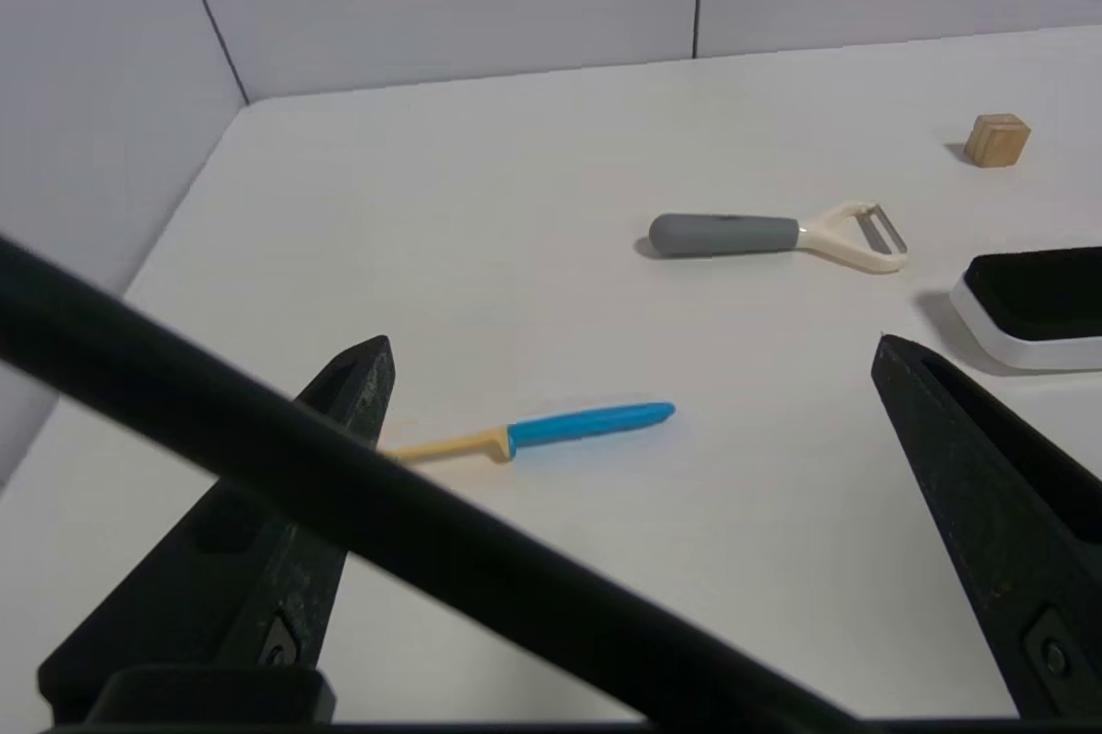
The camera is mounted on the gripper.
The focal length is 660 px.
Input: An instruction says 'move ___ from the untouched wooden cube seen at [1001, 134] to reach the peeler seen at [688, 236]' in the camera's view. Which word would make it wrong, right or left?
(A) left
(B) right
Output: B
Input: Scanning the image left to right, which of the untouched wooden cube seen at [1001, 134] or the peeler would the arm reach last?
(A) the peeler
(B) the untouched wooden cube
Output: B
